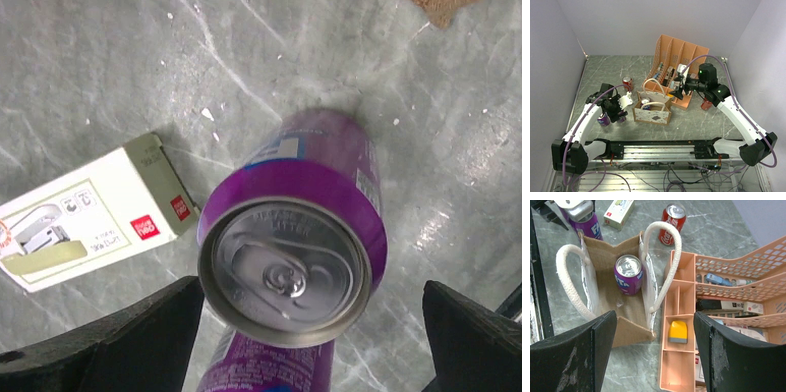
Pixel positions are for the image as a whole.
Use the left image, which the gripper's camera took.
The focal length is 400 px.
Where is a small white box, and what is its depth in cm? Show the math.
Pixel: (83, 220)
Edges: (65, 174), (110, 264)
Span in pixels = √((110 - 65)² + (264 - 174)²) = 101 px
Physical span ≈ 5.4 cm
Distance = focal length × physical span / span in pixels = 400 × 5.4 / 101 = 21.4 cm
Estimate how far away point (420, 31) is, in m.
0.19
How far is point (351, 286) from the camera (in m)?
0.12
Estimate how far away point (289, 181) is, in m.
0.11
